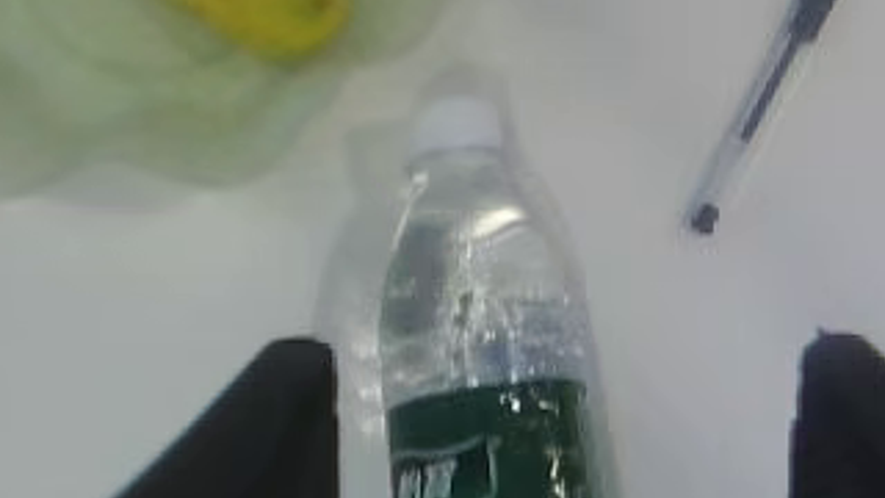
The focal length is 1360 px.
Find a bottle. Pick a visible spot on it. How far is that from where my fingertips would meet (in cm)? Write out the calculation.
Where the fingertips would meet: at (569, 434), depth ≈ 12.0 cm
Bottle: at (501, 488), depth ≈ 36.8 cm
Ahead = object depth − fingertip depth = 36.8 − 12.0 = 24.8 cm
Right of the fingertips ≈ -1.4 cm
Down from the fingertips ≈ 8.0 cm
Total distance = √(ahead² + right² + down²) = √(24.8² + (-1.4)² + 8.0²) = 26.1 cm
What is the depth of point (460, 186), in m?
0.42
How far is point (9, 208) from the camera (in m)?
0.45
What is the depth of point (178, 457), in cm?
9.6
